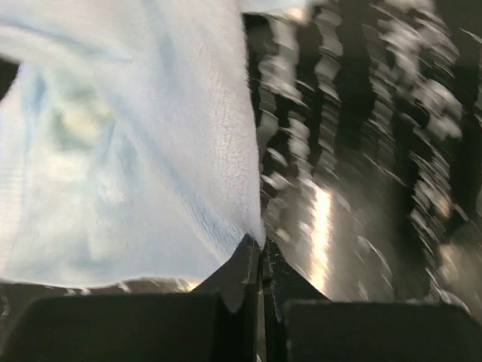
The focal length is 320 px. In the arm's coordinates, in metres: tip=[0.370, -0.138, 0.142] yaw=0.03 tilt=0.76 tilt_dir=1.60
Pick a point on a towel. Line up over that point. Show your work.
Towel: at (129, 180)
Going straight down, the gripper lands at: (264, 209)
Gap right in the image ≈ -0.109 m
Gap up in the image ≈ 0.023 m
Image right, in the arm's axes = (cos(yaw), sin(yaw)) = (cos(0.03), sin(0.03)) = (1.000, 0.030)
Image up, in the arm's axes = (-sin(yaw), cos(yaw)) = (-0.030, 1.000)
Move = gap right × image right + gap up × image up = -0.109 × (1.000, 0.030) + 0.023 × (-0.030, 1.000) = (-0.110, 0.020) m
New position = tip + move = (0.370, -0.138) + (-0.110, 0.020) = (0.260, -0.118) m
Distance to move = √((-0.110)² + 0.020²) = 0.112 m
Lined up to begin with (within 0.02 m)? 0.112 ≥ 0.02, so no
